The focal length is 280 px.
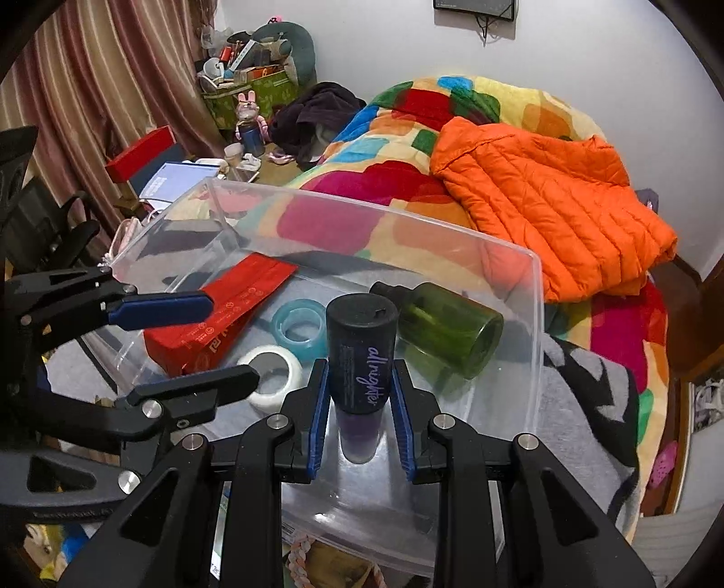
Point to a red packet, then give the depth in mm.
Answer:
(226, 308), 184 mm

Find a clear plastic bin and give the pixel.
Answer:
(362, 212)

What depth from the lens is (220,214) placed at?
0.22 metres

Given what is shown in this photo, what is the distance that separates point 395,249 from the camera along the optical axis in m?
0.18

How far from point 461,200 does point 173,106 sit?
178.1 centimetres

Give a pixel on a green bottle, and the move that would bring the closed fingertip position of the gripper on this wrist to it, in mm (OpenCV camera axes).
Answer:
(452,329), offset (51, -20, 15)

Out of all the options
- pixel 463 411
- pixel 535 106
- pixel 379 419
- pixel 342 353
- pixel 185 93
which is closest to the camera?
pixel 342 353

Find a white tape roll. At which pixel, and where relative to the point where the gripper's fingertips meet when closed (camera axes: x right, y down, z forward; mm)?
(271, 375), offset (-51, 8, 27)

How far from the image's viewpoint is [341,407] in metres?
0.11

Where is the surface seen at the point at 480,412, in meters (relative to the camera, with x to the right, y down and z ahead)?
(0.070, 0.064, 0.138)

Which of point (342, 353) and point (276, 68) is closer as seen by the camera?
point (342, 353)

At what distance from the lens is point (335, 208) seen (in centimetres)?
17.1

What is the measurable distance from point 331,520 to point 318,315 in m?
0.13

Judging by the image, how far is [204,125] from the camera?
134.5 centimetres

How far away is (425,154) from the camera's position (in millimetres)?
516

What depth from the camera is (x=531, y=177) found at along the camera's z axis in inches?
13.31

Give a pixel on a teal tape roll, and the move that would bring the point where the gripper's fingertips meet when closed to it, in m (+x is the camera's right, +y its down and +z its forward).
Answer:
(298, 327), offset (-0.038, -0.019, 0.048)

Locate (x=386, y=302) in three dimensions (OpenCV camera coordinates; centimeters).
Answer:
(1.1, 0.1, 10.3)

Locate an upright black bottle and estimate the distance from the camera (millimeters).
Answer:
(359, 357), 94 millimeters

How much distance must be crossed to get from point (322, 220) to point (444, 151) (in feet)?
1.31

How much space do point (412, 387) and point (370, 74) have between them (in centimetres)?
176.5

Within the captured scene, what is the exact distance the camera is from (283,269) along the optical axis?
22.4cm

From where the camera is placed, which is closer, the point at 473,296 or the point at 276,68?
the point at 473,296
